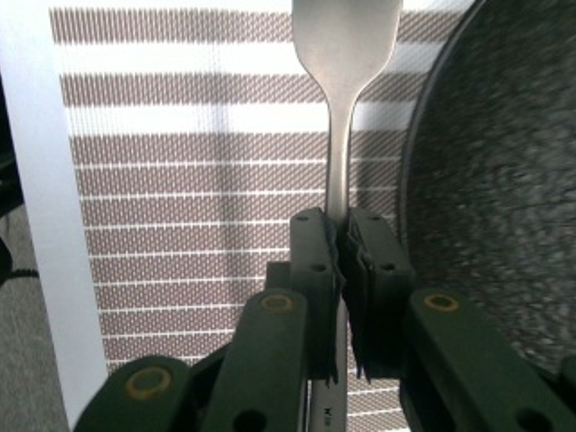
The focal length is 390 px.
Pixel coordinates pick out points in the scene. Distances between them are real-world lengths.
Going straight from pixel [71, 177] to pixel [504, 121] covers 0.175m.
Looking at pixel [195, 177] and pixel [13, 341], the one further back is pixel [13, 341].
The camera is separated from pixel [431, 206] by 0.154m.
Measured point to point, pixel [431, 206] and pixel [431, 249] are 0.018m apart.
From pixel [13, 341] to pixel [407, 218] it is 1.024m.
The distance from the camera to pixel [71, 177] comes out to 0.160m.
From the viewpoint of this photo, pixel [504, 121] is 0.152m away.
